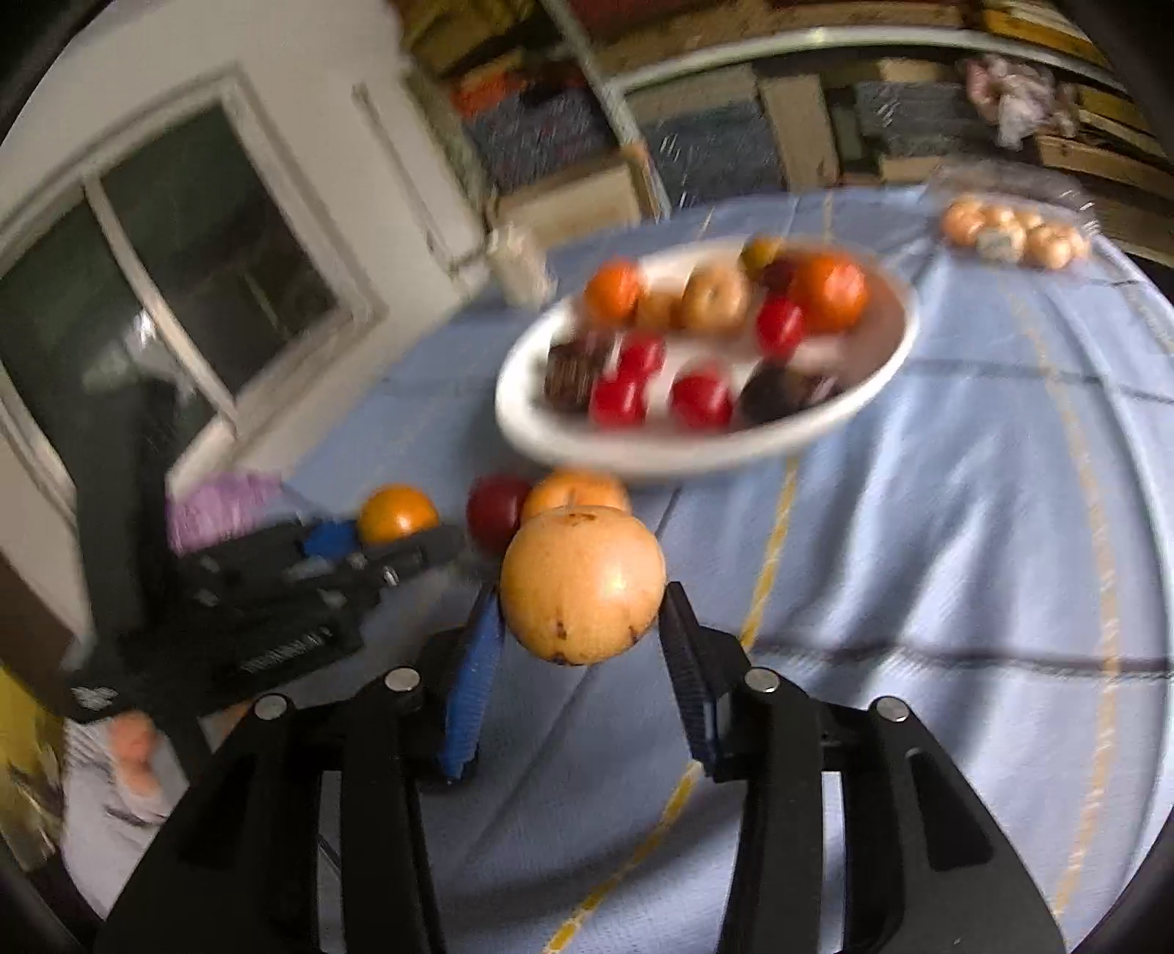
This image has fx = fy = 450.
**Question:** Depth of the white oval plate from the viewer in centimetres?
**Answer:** 19.0 centimetres

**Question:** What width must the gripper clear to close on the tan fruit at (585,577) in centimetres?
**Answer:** 4.1 centimetres

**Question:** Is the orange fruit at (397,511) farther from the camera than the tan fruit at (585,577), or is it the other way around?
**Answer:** the orange fruit

